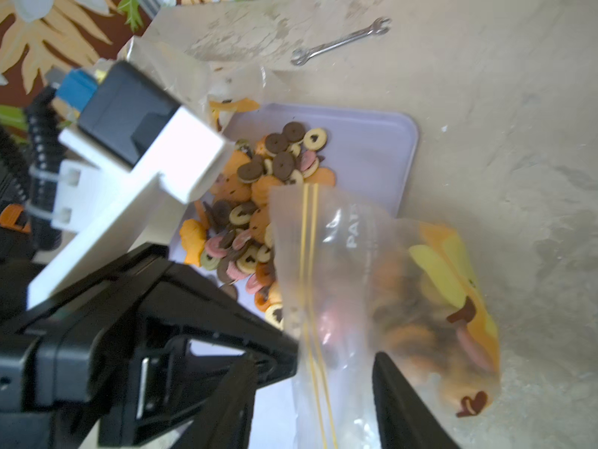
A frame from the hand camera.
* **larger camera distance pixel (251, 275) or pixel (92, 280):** pixel (251, 275)
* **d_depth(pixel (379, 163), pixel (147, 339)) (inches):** 7.1
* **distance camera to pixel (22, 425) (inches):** 3.1
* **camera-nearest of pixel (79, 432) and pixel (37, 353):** pixel (37, 353)
